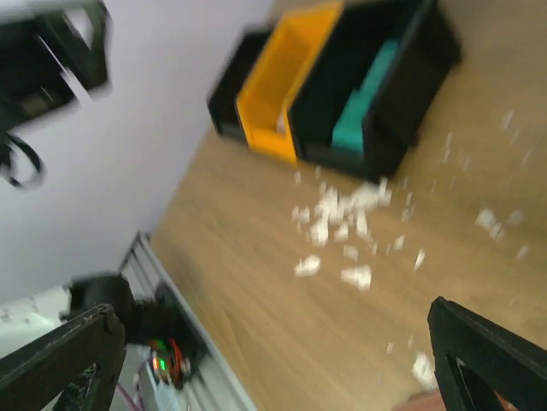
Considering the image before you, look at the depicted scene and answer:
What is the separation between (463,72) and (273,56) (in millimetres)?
247

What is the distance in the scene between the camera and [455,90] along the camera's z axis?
1.049 feet

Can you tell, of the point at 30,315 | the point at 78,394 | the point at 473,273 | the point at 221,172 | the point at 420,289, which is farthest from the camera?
the point at 221,172

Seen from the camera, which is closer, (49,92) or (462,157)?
(49,92)

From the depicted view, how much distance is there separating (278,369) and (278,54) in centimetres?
40.0

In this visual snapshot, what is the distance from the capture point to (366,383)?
0.906ft

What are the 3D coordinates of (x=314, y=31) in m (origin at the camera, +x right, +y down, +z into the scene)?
(0.053, -0.231, 0.438)

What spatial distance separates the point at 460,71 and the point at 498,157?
0.355 ft

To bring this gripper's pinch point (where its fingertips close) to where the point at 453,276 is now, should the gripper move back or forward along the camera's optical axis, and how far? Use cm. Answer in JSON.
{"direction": "forward", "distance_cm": 16.3}

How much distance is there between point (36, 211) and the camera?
63.9 centimetres

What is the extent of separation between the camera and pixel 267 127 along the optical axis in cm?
49.2

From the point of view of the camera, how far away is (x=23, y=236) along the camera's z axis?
25.20 inches

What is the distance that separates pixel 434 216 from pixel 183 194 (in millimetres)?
519

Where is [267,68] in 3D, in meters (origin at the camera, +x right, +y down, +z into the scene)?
(-0.010, -0.192, 0.465)

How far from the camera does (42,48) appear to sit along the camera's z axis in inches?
9.64

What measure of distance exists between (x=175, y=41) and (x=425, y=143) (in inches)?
22.51

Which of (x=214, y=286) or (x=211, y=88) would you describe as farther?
(x=211, y=88)

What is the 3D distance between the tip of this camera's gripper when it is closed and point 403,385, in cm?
21.4

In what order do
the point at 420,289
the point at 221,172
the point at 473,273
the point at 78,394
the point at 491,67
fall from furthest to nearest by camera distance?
the point at 221,172 > the point at 491,67 > the point at 420,289 > the point at 473,273 > the point at 78,394

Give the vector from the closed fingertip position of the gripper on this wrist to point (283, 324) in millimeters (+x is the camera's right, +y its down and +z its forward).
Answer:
(9, 95, 269)

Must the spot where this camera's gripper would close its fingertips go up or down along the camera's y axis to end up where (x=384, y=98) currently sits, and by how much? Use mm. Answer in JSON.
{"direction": "up", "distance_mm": 124}

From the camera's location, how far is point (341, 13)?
0.37 metres

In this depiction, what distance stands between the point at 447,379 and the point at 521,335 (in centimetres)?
18.1

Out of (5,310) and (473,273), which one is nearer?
(473,273)

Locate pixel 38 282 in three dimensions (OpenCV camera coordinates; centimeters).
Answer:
(-48.4, 15.6, 67.8)

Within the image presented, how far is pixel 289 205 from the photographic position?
43.3 cm

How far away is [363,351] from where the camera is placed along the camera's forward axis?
0.943 ft
